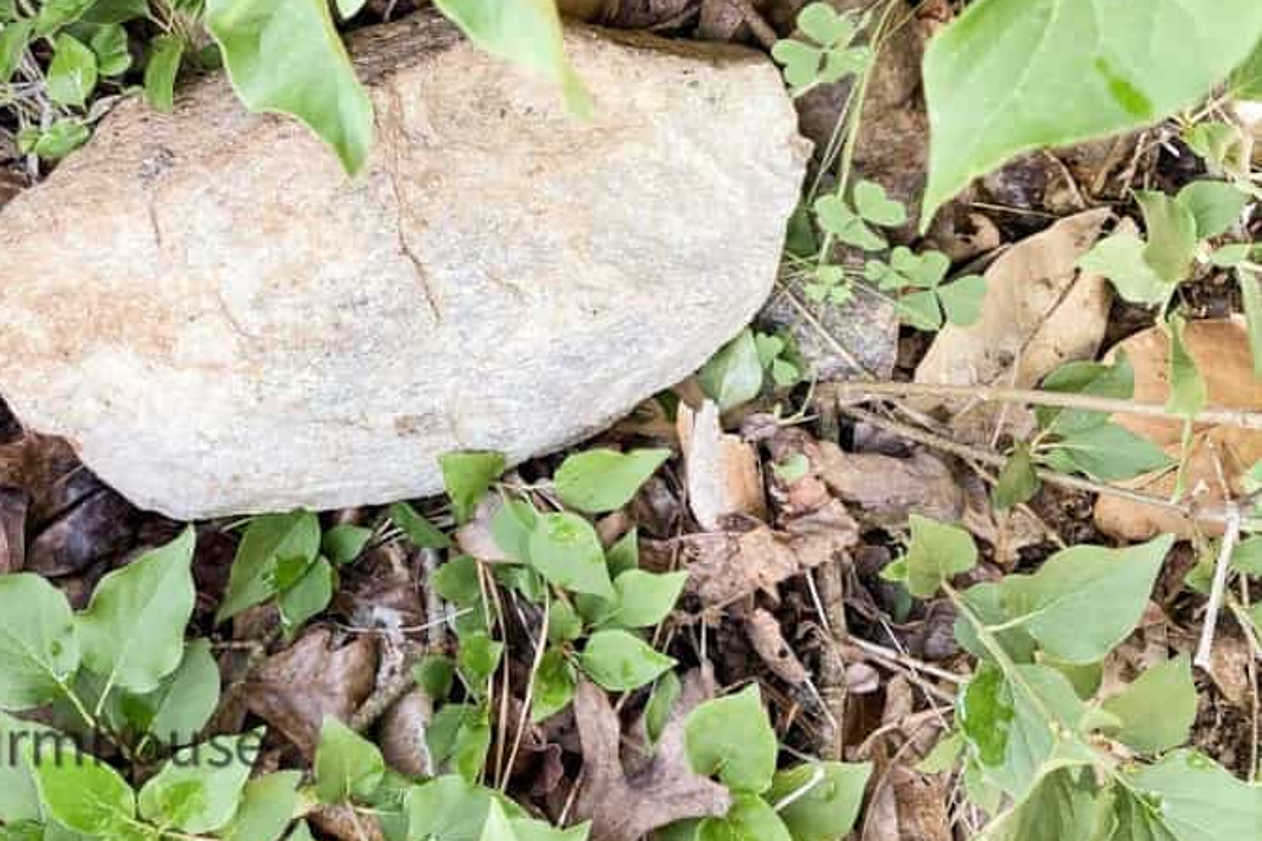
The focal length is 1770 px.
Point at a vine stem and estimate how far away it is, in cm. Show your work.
Pixel: (1043, 475)
Opposite edges: (851, 415), (1223, 520)
Apparent size = √((1223 − 851)² + (520 − 415)²) = 387 px
Actual size ≈ 9.8 cm
Distance from the camera = focal length × actual size / apparent size = 1770 × 9.8 / 387 = 44.8 cm
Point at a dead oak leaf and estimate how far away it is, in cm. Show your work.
Pixel: (312, 684)
Opposite edges: (258, 716), (376, 646)
Apparent size = √((376 − 258)² + (716 − 646)²) = 137 px
Actual size ≈ 3.5 cm
Distance from the camera = focal length × actual size / apparent size = 1770 × 3.5 / 137 = 45.2 cm
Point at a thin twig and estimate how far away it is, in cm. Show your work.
Pixel: (1217, 590)
Opposite edges: (1202, 667), (1234, 505)
Apparent size = √((1234 − 1202)² + (667 − 505)²) = 165 px
Actual size ≈ 3.5 cm
Distance from the camera = focal length × actual size / apparent size = 1770 × 3.5 / 165 = 37.5 cm
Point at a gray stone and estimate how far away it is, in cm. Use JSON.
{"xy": [385, 271], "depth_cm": 41.5}
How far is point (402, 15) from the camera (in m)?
0.438
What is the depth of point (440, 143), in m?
0.418
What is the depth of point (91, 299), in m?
0.420
